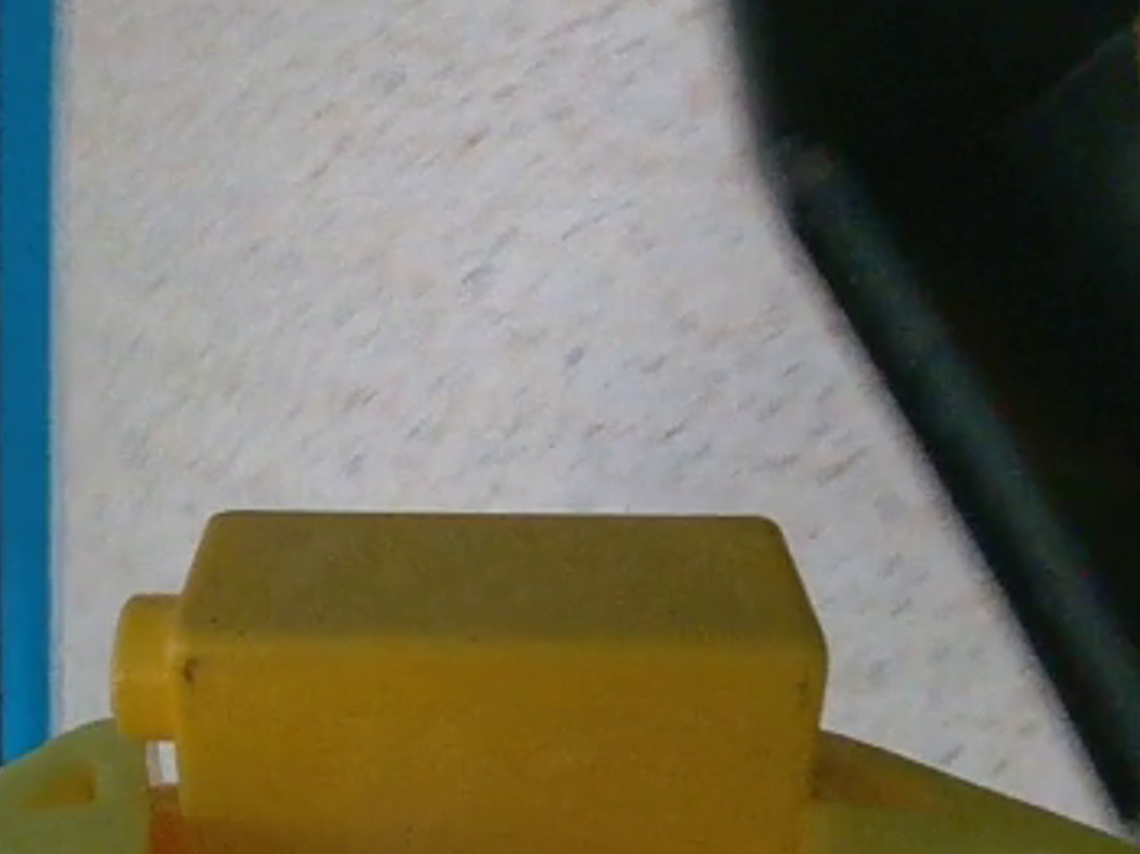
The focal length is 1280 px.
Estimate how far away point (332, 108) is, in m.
0.357
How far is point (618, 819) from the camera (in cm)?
7.6
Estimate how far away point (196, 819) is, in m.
0.077
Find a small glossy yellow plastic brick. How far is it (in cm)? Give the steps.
Position in the image: (498, 754)
Edges: (181, 765), (811, 775)
Size in the image = sqrt((811 - 181)**2 + (775 - 765)**2) = 630 px
True size ~ 3.8 cm
Depth = focal length * true size / size in the image = 1280 * 3.8 / 630 = 7.7 cm
